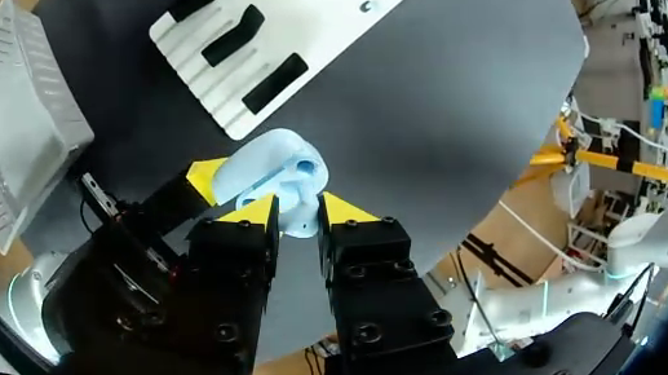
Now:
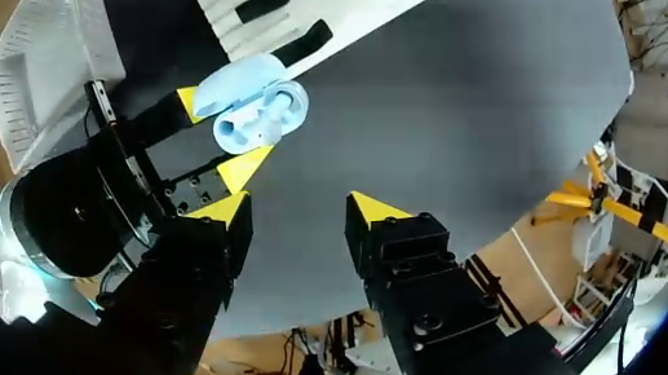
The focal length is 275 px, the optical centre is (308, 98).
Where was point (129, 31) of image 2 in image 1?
[89, 88]
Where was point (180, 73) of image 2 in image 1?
[153, 126]
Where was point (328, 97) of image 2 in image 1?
[309, 126]
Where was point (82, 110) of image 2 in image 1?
[57, 180]
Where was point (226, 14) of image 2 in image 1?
[191, 58]
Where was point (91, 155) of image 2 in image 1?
[102, 251]
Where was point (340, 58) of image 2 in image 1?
[313, 85]
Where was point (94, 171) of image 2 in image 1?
[112, 268]
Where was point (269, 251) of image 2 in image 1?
[280, 280]
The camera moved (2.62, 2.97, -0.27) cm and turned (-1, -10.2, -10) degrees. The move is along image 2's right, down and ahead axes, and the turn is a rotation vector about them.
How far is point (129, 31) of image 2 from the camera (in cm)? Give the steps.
Match in image 1: (89, 88)
Lens distortion: too large to triangulate
Depth ~ 30.2 cm
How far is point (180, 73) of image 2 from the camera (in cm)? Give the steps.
Match in image 1: (153, 126)
Lens distortion: too large to triangulate
Depth ~ 29.9 cm
